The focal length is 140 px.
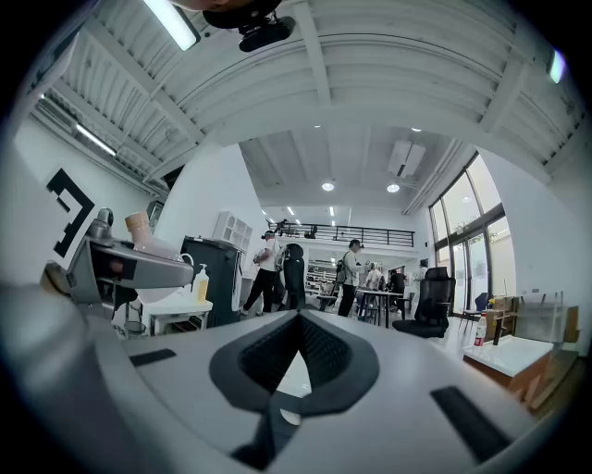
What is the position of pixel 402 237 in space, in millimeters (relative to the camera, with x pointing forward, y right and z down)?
(5707, 4861, -179)

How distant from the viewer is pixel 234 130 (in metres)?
1.431

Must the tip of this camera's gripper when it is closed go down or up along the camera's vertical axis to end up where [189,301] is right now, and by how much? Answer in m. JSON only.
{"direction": "down", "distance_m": 0.364}

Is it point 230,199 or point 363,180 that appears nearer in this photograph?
point 230,199

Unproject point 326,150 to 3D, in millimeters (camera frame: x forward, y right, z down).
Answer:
(5139, 1149, -3746)

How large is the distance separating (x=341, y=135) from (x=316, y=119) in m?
4.394

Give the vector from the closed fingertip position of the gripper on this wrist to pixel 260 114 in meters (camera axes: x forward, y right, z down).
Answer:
(1.146, -0.436, -1.507)

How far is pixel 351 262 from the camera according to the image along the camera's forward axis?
2.217 m

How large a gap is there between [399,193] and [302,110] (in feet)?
22.780

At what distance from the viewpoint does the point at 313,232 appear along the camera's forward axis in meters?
6.984

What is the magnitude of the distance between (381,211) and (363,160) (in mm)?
2728

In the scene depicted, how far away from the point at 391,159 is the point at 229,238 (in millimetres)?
5723

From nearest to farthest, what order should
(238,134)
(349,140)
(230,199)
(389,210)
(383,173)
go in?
(238,134) → (230,199) → (349,140) → (383,173) → (389,210)

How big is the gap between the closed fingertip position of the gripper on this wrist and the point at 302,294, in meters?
1.315

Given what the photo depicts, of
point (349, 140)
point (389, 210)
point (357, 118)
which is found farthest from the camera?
point (389, 210)

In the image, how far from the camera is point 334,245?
637.9 cm

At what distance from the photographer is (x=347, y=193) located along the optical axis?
263.64 inches

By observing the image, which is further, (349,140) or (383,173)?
(383,173)

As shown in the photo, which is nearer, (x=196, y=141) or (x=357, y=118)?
(x=357, y=118)

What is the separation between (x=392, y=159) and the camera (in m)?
4.045

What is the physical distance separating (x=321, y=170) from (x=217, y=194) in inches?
204.33

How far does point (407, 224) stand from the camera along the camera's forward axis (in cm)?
582.0

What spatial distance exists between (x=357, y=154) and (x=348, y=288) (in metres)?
5.309

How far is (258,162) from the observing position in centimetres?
604.4

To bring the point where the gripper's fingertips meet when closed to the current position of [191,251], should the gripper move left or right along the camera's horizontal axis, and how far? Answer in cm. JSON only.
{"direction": "left", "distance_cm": 113.7}

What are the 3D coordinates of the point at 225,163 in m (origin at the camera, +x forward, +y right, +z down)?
(2.540, -1.559, -1.644)

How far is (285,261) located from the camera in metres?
1.623
